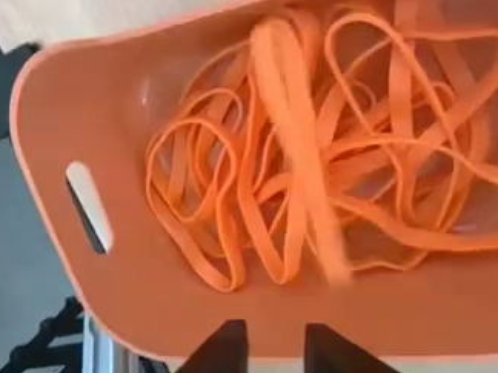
For the half-hidden orange basket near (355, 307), what's the left/right correction for the gripper?
30 millimetres right
How far away does the half-hidden orange basket sit from the point where this was shot?
~164 millimetres
